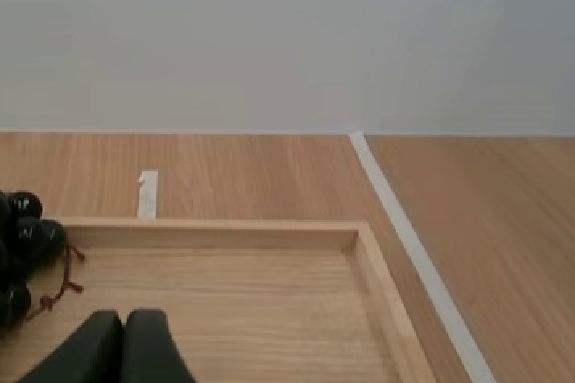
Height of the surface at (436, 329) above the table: 0.0 in.
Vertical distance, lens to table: 9.3 in.
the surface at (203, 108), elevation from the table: 0.8 in.
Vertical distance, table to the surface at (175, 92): 1.3 in.
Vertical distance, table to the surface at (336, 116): 0.6 in.
